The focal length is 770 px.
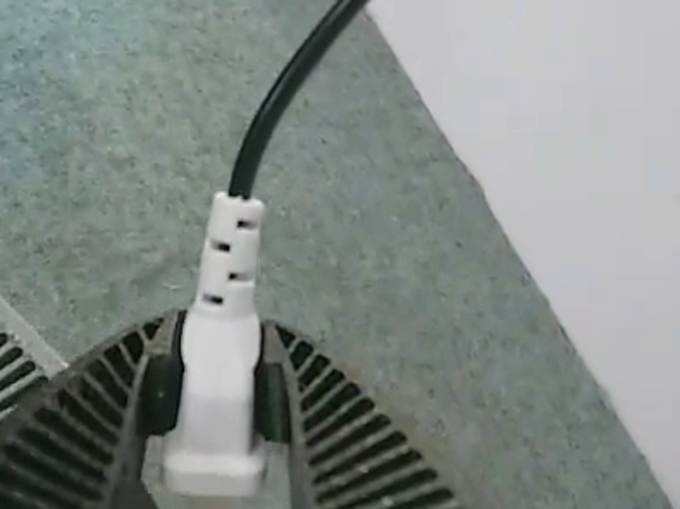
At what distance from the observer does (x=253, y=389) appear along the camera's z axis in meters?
0.118

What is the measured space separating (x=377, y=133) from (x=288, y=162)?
0.325 feet

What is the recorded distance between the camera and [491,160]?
0.636 metres

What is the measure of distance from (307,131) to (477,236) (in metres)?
0.157

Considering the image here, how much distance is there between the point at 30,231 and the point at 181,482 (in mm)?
351

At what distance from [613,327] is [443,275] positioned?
12.5cm

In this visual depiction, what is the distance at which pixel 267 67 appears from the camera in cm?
60.7

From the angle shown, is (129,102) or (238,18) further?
(238,18)

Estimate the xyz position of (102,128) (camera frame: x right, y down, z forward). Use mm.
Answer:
(-157, -83, 498)

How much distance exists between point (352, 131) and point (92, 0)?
222mm

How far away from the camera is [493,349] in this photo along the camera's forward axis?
0.563m

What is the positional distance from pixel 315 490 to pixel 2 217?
393 mm

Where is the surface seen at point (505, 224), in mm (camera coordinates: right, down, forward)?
(132, -25, 637)

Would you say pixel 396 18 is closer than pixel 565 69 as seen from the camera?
No

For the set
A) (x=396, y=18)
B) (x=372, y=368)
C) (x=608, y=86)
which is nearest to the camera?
(x=372, y=368)

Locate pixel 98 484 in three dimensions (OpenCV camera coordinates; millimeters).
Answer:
(-27, 26, 87)

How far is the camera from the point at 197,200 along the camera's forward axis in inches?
19.88

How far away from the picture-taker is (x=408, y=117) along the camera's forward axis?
25.78 inches

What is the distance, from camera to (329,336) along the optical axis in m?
0.501

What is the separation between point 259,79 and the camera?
23.38 inches

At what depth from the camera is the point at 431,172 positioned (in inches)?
24.85

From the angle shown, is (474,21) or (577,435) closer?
(577,435)

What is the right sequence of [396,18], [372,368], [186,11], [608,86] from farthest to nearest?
[396,18], [186,11], [608,86], [372,368]
